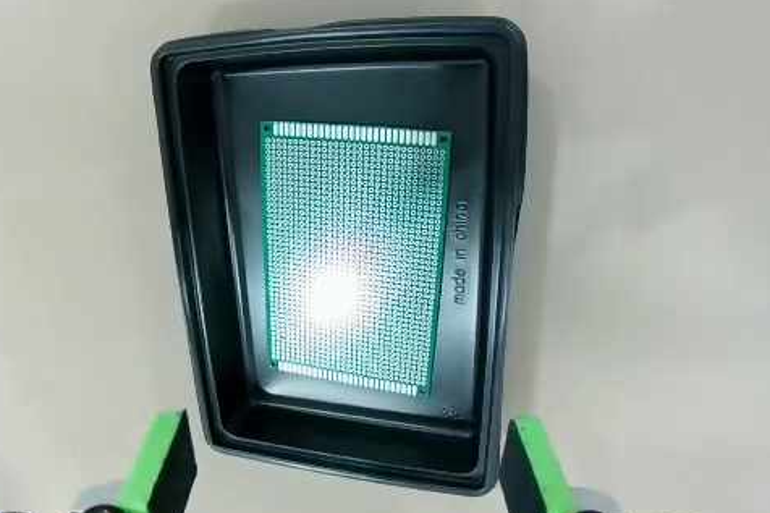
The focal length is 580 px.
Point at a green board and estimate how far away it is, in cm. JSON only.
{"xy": [356, 195], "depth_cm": 23.7}
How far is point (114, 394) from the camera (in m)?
0.329
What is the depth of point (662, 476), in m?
0.240
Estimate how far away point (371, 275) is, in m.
0.249
